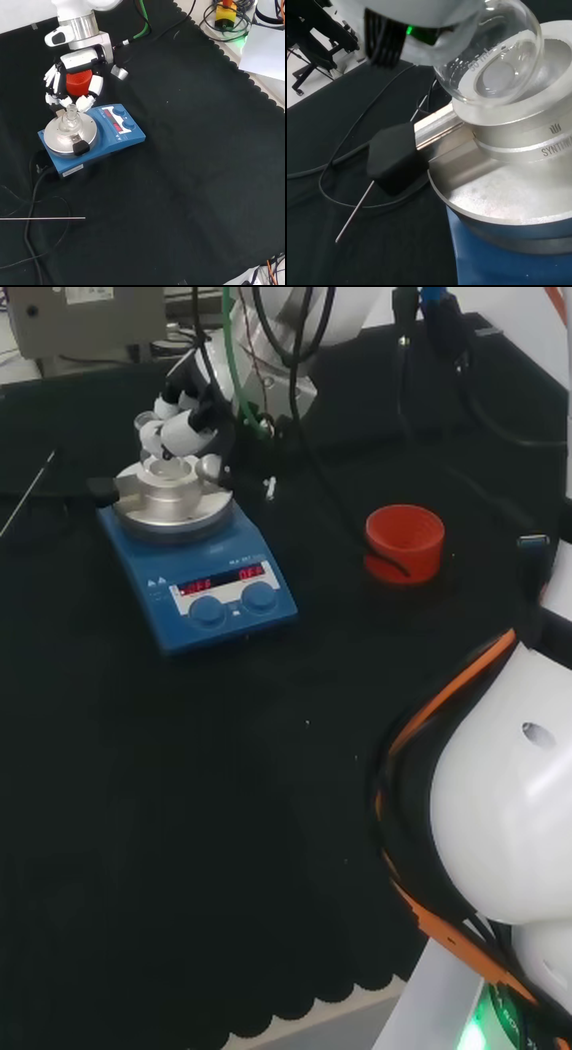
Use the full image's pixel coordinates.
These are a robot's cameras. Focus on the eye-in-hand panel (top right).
**For the silver block seen at (552,136) and pixel (350,48), whose distance to the camera is larger?**
pixel (350,48)

**Is the black clamp knob seen at (395,159) less than 8.7 cm away from where the picture was taken?**
no

**Pixel (291,130) or pixel (567,275): which one is nearer the camera?**
pixel (567,275)

**Find the depth of pixel (379,142). In centimetres, please. Just the number.**
21.4

**Pixel (360,229) — depth, in centimetres? Just the number.**
35.5

